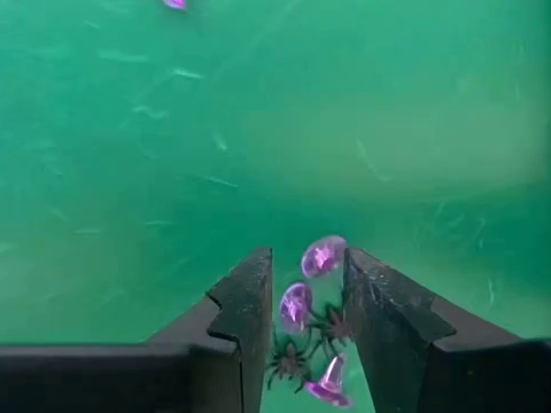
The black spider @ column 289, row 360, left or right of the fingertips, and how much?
My estimate is 7 mm left.
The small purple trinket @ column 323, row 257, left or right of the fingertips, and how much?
My estimate is 9 mm right.
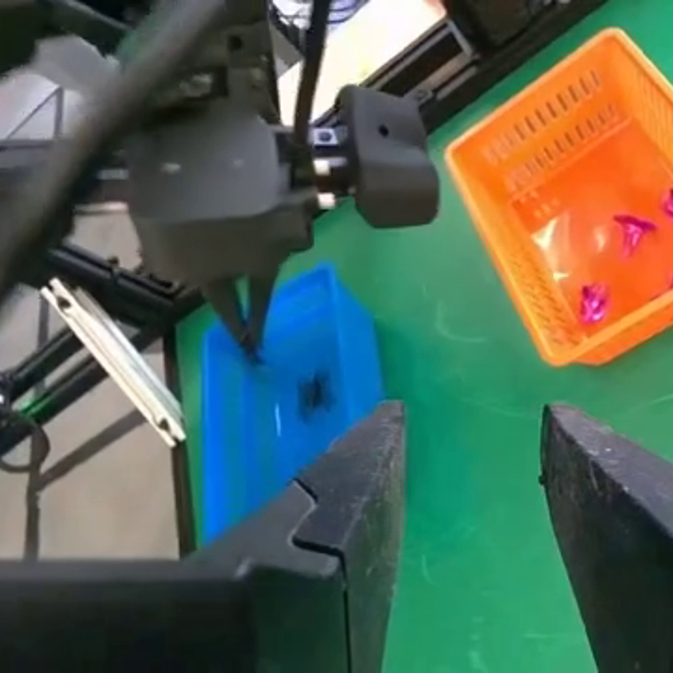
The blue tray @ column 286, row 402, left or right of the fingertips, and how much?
My estimate is 110 mm left.
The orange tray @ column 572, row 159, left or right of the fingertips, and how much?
My estimate is 74 mm right.
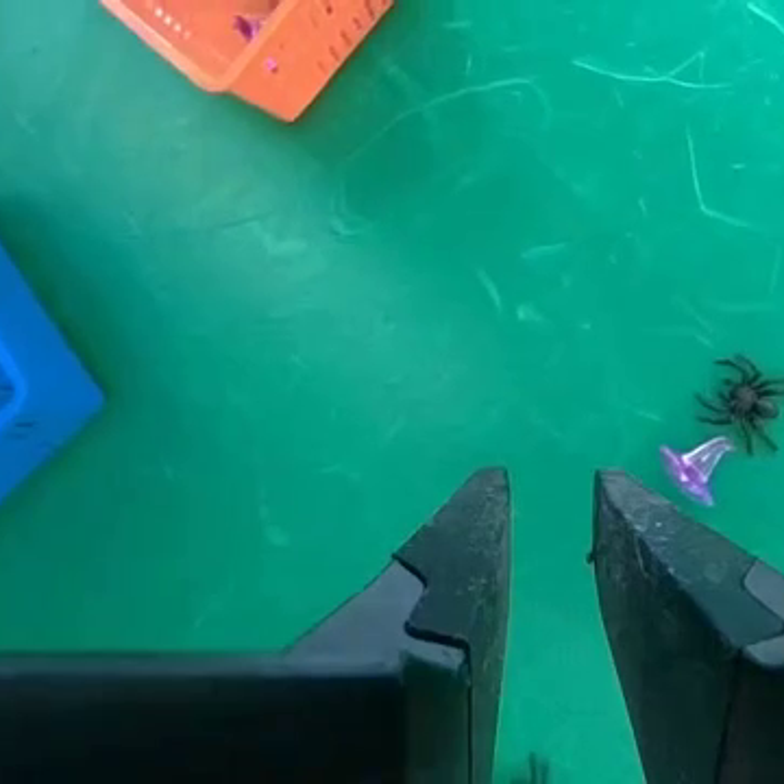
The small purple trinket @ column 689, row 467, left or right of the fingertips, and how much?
My estimate is 53 mm right.
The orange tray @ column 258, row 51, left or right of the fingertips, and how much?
My estimate is 87 mm left.
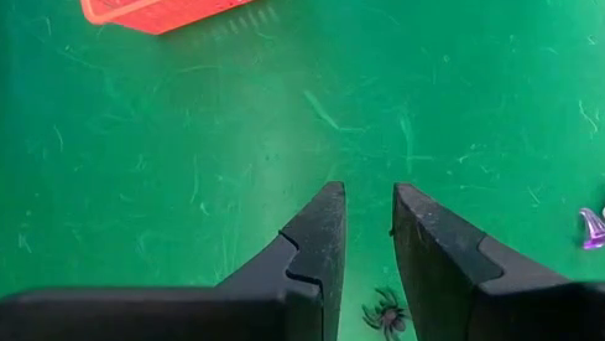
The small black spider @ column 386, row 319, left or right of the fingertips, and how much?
My estimate is 17 mm right.
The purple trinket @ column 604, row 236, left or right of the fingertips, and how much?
My estimate is 144 mm right.
